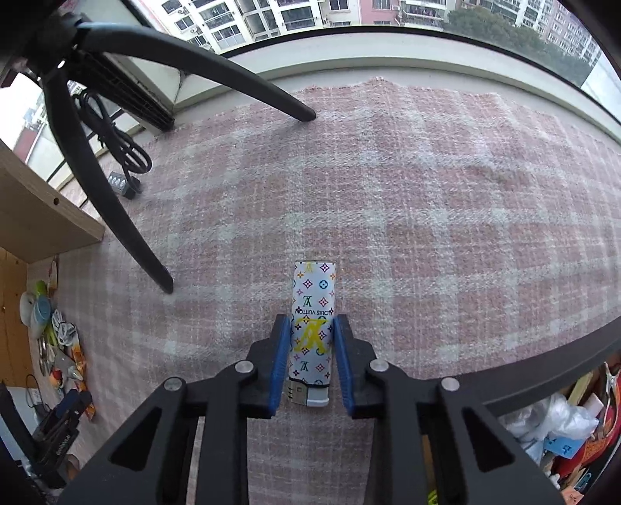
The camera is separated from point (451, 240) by 120 mm.
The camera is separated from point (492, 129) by 123 mm.
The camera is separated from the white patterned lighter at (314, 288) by 119 mm.
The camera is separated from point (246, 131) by 159 mm.
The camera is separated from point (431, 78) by 139 mm.
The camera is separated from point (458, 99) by 132 mm.
